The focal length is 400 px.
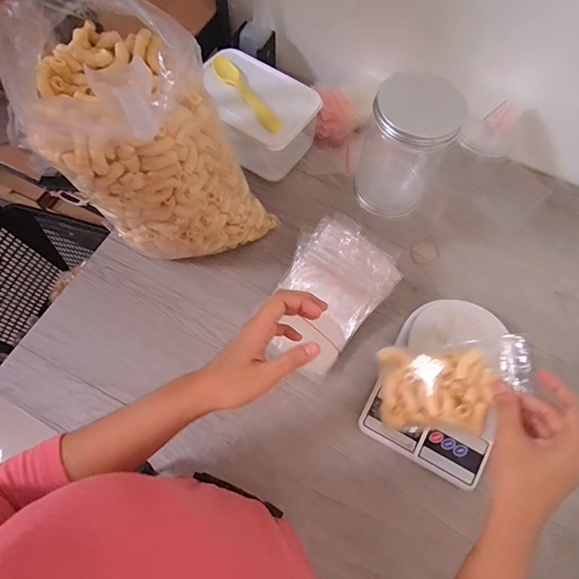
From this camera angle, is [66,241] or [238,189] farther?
[66,241]

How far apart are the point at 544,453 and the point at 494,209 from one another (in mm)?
462

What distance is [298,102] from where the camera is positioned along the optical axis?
0.591 metres

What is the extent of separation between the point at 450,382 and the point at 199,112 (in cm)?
37.1

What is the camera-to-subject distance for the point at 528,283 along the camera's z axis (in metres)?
0.598

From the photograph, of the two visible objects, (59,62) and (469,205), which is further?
(469,205)

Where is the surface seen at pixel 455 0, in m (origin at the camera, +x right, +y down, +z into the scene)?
(0.290, -0.503, 0.692)

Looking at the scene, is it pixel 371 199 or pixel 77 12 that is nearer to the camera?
pixel 77 12

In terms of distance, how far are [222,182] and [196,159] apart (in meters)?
0.074

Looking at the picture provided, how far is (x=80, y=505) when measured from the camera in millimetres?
236

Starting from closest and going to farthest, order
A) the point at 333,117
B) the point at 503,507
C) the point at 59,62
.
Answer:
the point at 503,507, the point at 59,62, the point at 333,117

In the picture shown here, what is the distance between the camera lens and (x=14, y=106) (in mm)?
317

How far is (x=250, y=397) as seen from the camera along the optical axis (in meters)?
0.327

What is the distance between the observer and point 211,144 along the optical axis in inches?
17.29

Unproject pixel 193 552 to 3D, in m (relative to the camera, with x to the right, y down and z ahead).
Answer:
(-0.061, 0.169, 0.254)

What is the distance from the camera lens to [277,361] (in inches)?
12.85

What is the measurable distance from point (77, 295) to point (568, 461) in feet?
1.955

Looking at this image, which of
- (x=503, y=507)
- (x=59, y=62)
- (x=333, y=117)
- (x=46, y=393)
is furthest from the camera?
(x=333, y=117)

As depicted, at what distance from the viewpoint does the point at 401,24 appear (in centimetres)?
71.9

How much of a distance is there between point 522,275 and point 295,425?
41.2cm

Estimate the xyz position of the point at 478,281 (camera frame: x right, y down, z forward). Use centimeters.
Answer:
(29.0, -1.3, 61.0)

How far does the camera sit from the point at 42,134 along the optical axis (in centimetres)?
33.8

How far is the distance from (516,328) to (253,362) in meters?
0.422
